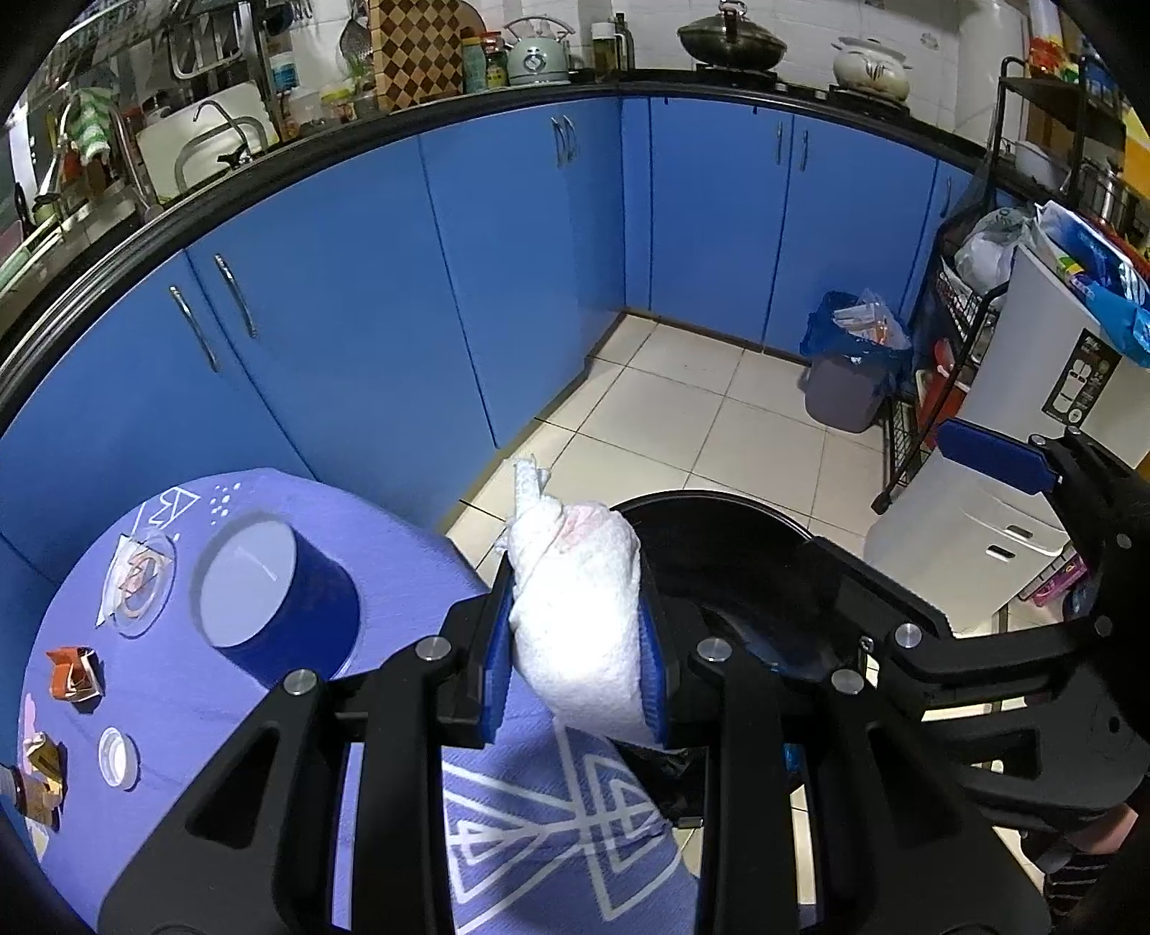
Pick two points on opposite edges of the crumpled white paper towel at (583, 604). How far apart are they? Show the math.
Real size ≈ 3.3 cm
Opposite edges: (509, 613), (656, 597)
Apparent size = √((656 - 509)² + (613 - 597)²) = 148 px
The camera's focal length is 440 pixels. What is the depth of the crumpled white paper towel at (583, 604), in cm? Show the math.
Depth = focal length · real size / apparent size = 440 · 3.3 / 148 = 9.8 cm
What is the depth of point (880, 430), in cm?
102.5
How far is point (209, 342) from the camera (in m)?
0.35
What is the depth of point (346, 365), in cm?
55.6
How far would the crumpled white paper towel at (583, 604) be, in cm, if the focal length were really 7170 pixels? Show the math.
Depth = focal length · real size / apparent size = 7170 · 3.3 / 148 = 159.9 cm
